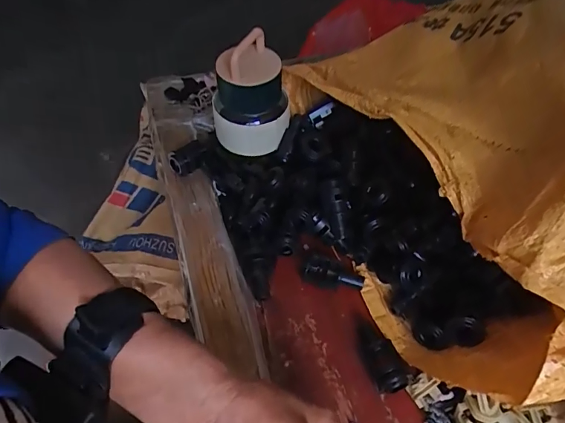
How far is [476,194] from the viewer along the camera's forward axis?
28.9cm

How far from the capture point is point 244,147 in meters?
0.436

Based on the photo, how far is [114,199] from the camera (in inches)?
40.93

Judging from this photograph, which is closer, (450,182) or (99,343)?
(99,343)

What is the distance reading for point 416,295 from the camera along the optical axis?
0.358 m

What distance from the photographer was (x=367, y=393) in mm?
325

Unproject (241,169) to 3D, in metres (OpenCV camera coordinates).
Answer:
(-0.041, -0.042, 0.423)

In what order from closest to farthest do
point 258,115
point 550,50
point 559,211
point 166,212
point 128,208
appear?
point 559,211, point 550,50, point 258,115, point 166,212, point 128,208

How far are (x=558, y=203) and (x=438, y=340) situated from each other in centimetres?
14.6

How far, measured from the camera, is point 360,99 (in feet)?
1.156

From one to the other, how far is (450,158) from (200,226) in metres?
0.225

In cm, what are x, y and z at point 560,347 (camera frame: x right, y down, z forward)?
(16.1, 7.9, 24.4)

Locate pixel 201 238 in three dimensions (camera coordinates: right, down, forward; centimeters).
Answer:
(-7.4, 2.5, 38.6)

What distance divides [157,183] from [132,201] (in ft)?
0.267

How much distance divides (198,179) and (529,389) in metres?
0.327

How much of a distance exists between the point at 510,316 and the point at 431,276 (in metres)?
0.068

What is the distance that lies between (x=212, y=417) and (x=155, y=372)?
1.63 inches

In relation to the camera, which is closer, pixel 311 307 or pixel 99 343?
pixel 99 343

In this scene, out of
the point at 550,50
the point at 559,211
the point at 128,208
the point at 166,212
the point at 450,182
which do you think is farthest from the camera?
the point at 128,208

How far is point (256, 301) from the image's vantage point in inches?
14.28

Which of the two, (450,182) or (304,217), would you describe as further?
(304,217)

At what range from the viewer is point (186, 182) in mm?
430

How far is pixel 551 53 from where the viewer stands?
32.4 cm
